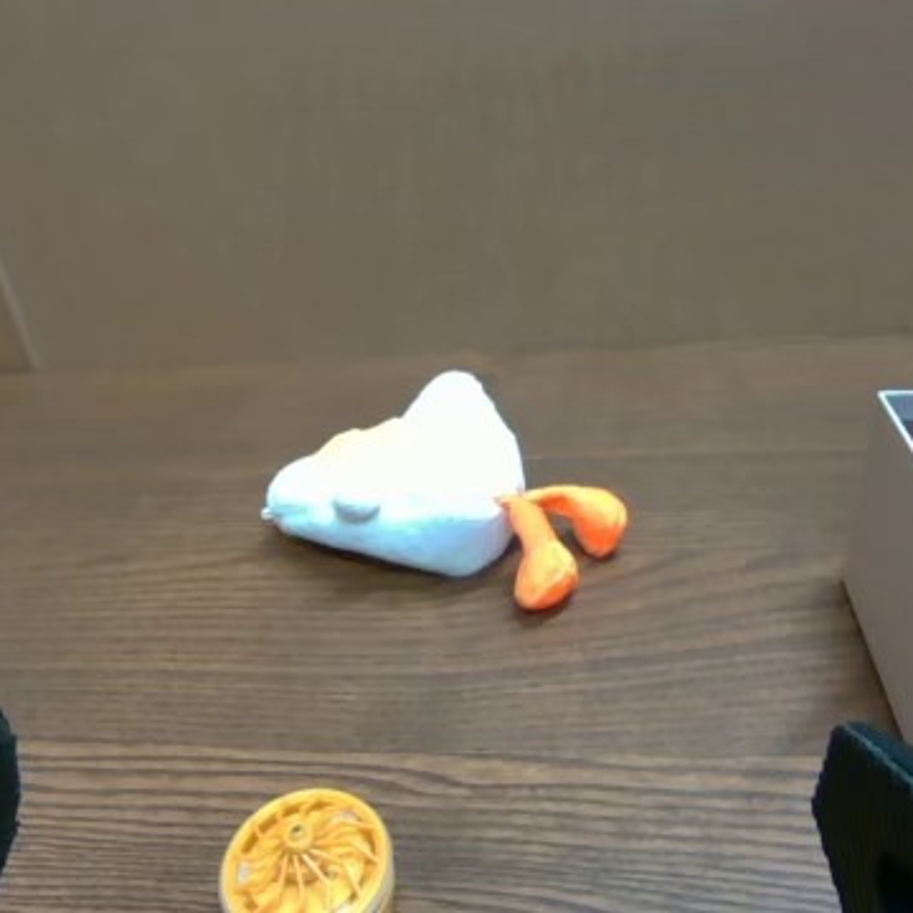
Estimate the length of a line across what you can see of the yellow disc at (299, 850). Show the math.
Actual size ≈ 4.9 cm
Edges: (229, 850), (389, 850)
Size in the image = 389 − 229 = 160 px
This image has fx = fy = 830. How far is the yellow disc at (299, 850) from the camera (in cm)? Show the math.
Distance from the camera = focal length × actual size ÷ size in the image = 830 × 4.9 ÷ 160 = 25.4 cm
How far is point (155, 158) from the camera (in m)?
0.574
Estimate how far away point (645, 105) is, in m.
0.518
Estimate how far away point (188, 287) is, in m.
0.621
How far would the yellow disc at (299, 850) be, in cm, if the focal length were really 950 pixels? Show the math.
Distance from the camera = focal length × actual size ÷ size in the image = 950 × 4.9 ÷ 160 = 29.1 cm
